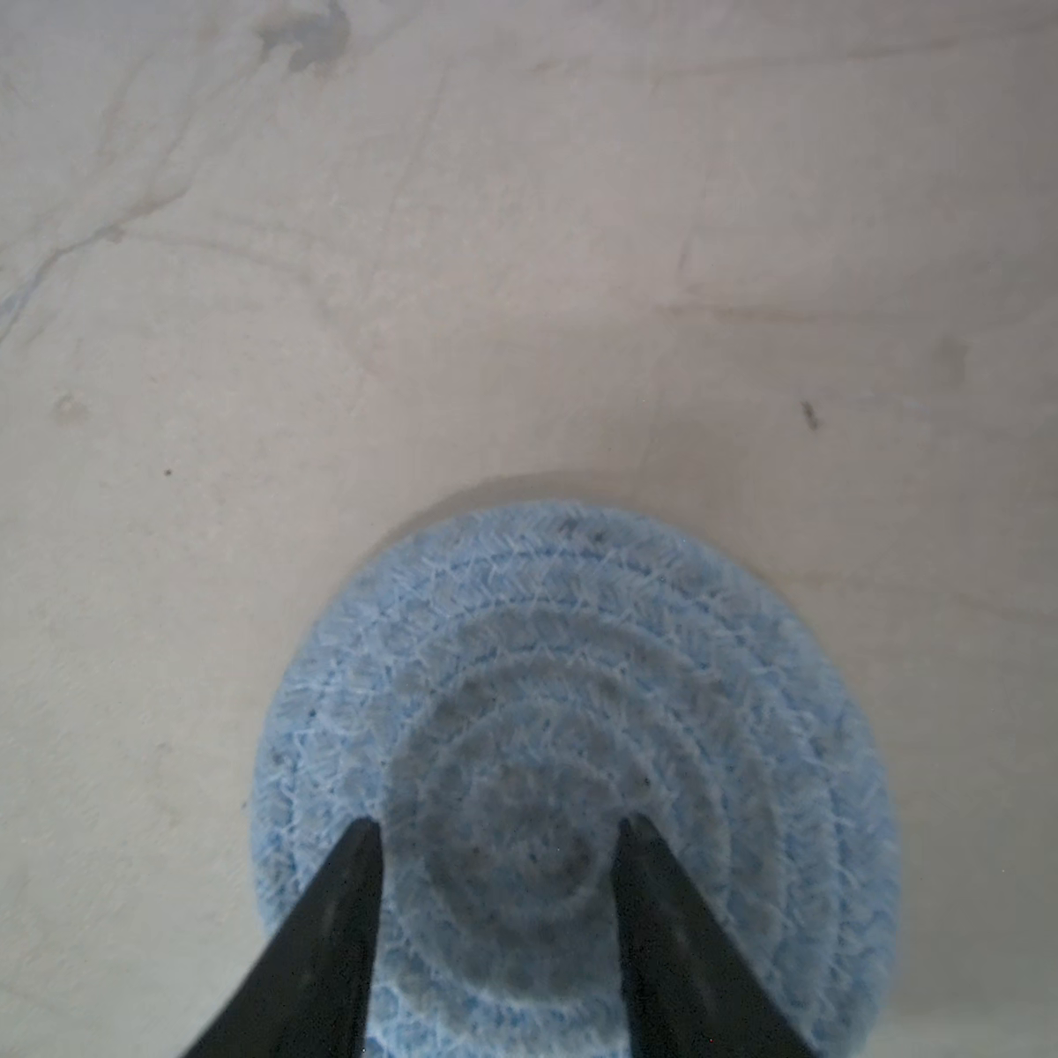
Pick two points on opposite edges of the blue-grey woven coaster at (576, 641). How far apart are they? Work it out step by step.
Actual size ~ 11.1 cm
Edges: (254, 779), (885, 779)
Size in the image = 885 - 254 = 631 px
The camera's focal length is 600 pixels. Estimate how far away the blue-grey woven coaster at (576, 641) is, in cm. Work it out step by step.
Depth = focal length * actual size / size in the image = 600 * 11.1 / 631 = 10.6 cm
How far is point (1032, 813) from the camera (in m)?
0.094
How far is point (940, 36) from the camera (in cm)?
10.9
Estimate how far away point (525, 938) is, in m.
0.100
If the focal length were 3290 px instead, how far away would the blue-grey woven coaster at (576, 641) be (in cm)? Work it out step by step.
Depth = focal length * actual size / size in the image = 3290 * 11.1 / 631 = 57.9 cm
